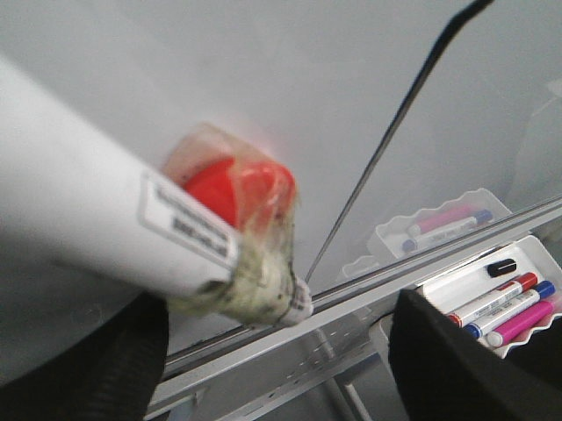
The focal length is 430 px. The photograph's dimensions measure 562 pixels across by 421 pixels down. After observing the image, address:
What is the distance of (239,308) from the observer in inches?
3.19

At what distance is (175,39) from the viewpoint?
6.0cm

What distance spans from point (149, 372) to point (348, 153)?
0.234 ft

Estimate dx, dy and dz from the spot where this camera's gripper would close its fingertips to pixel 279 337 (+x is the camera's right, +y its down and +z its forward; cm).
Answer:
(-0.1, 5.2, 13.8)

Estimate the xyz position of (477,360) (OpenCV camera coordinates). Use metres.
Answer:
(0.036, 0.031, 0.080)

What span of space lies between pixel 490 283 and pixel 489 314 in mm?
45

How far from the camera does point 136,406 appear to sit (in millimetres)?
94

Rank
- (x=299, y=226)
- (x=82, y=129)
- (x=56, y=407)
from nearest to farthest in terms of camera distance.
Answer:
1. (x=82, y=129)
2. (x=56, y=407)
3. (x=299, y=226)

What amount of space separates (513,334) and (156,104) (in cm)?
47.2

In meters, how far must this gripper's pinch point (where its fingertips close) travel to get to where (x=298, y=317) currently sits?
0.005

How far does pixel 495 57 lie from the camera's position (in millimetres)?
109

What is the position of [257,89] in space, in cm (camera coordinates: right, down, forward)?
(-0.4, -1.8, 7.6)

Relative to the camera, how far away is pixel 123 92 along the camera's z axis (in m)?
0.063

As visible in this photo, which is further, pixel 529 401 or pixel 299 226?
pixel 299 226

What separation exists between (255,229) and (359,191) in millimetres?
63

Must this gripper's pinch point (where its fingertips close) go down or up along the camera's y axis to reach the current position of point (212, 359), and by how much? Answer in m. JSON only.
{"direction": "down", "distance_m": 0.044}

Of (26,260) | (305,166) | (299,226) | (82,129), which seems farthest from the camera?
(299,226)

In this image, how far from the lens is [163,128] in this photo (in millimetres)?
73

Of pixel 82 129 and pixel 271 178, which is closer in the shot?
pixel 82 129

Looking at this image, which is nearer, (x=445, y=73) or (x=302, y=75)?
(x=302, y=75)

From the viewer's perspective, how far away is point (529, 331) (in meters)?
0.442

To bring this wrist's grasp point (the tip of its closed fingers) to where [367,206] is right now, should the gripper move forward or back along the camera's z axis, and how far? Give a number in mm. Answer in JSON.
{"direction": "forward", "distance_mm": 34}

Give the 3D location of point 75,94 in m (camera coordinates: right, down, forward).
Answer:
(-0.028, -0.014, 0.060)

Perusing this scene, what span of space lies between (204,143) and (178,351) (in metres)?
0.130

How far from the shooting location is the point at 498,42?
10.4 centimetres

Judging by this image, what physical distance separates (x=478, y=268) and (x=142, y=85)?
495 millimetres

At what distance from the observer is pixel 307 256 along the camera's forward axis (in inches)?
6.41
